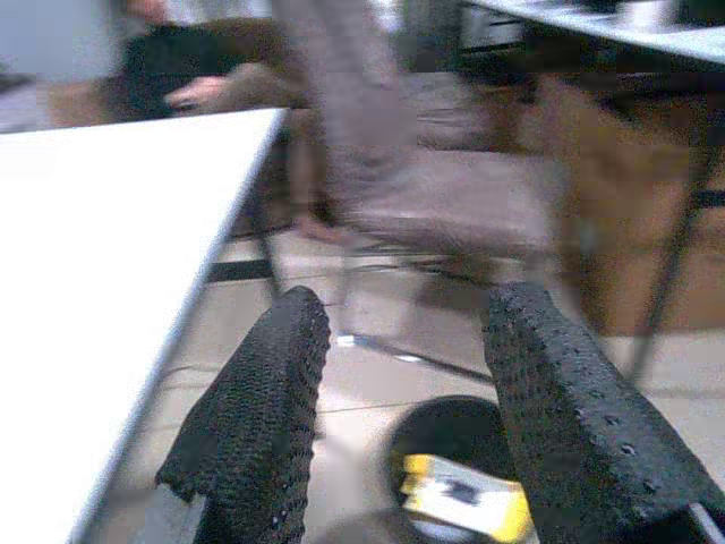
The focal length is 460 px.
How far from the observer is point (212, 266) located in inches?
14.86

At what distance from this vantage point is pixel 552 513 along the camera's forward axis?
0.222 feet

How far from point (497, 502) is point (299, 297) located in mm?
703

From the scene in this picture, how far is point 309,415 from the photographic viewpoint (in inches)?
3.11

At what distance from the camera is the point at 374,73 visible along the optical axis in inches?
39.64

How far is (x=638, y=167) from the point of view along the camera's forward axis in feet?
2.968

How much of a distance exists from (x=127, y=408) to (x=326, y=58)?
80.6 centimetres

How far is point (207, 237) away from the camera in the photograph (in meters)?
0.390

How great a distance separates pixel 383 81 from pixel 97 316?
0.880 metres

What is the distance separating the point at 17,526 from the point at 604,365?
25.5cm

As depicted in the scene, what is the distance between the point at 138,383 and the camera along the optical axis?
0.266 m

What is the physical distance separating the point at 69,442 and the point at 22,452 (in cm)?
2.3

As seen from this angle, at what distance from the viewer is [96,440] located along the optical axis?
0.237 metres

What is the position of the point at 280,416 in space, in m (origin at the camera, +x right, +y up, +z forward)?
(-0.012, -0.019, 0.063)

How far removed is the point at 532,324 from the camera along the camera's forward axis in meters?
0.077

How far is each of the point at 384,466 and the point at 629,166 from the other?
757mm

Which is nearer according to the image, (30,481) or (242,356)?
(242,356)

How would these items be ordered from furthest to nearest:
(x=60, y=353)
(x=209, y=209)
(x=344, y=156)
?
(x=344, y=156), (x=209, y=209), (x=60, y=353)

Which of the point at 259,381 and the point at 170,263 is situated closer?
the point at 259,381

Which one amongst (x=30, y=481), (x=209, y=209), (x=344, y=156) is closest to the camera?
(x=30, y=481)

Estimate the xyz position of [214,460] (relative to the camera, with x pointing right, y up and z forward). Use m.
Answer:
(-0.019, -0.024, 0.058)

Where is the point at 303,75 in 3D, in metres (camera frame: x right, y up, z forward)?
(-0.123, 0.373, 0.863)

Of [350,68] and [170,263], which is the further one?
[350,68]
